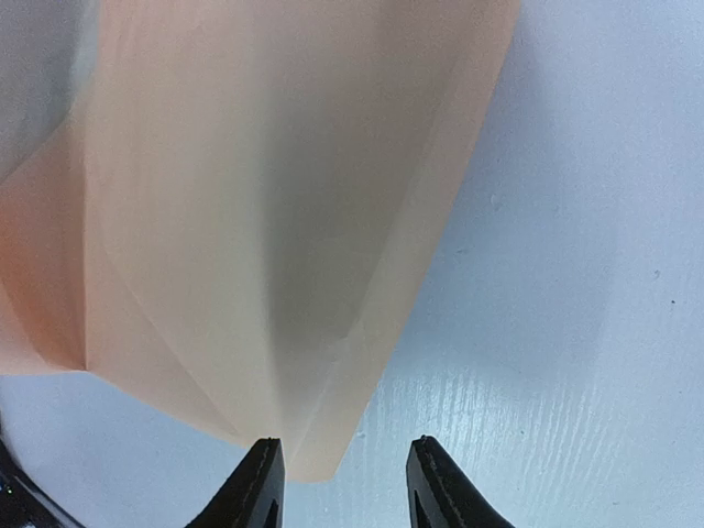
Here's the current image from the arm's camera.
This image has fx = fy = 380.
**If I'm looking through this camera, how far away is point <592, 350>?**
109 millimetres

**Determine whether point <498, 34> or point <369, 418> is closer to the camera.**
Point <498, 34>

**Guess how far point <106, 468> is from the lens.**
221 millimetres

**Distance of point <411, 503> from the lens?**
89 millimetres

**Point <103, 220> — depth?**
173 millimetres

